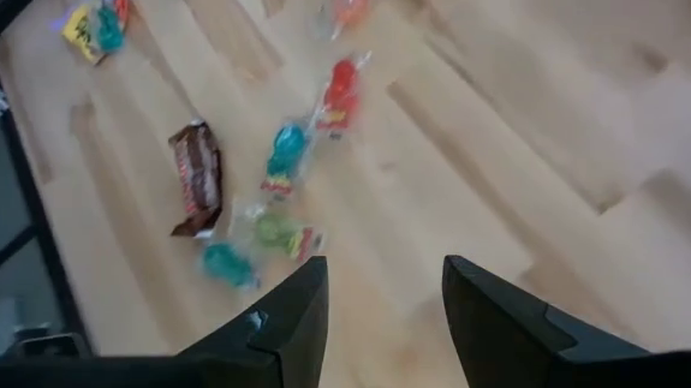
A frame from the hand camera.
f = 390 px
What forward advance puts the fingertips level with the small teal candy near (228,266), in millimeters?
157 millimeters
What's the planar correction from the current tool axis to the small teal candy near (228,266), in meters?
0.106 meters left and 0.082 meters down
